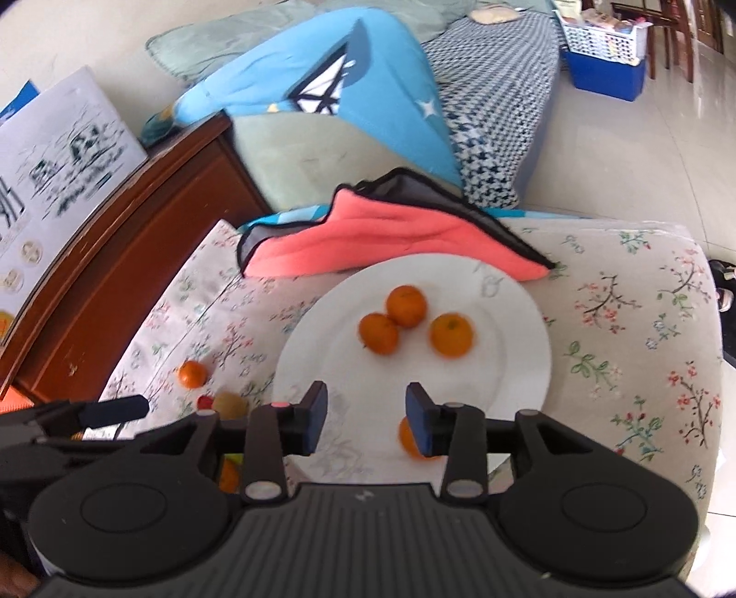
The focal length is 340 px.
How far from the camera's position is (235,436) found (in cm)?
8.4

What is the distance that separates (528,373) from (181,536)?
20.1 centimetres

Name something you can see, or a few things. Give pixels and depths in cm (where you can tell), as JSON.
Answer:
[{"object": "tiled floor", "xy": [644, 161]}, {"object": "white plate", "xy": [515, 368], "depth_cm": 20.0}]

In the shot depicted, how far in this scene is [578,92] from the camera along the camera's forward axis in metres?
1.09

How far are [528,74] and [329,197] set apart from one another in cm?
65.9

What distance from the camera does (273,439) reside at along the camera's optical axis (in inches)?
2.96

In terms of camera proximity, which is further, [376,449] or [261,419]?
[376,449]

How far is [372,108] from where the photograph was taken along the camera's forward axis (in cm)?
30.1

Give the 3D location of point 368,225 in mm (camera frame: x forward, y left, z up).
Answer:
(324, -6, 81)

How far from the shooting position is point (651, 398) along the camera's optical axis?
15.7cm

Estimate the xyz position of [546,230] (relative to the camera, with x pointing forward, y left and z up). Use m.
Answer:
(0.276, -0.168, 0.072)

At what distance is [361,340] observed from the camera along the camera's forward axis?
24.7cm

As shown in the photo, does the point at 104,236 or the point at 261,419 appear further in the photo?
the point at 104,236

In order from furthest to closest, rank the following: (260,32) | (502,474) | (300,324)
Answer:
(260,32), (300,324), (502,474)

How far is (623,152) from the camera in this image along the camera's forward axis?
30.18 inches

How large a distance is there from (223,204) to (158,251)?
124 millimetres

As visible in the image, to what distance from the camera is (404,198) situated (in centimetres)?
31.2

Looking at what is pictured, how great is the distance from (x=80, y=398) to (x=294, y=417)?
41.5 centimetres
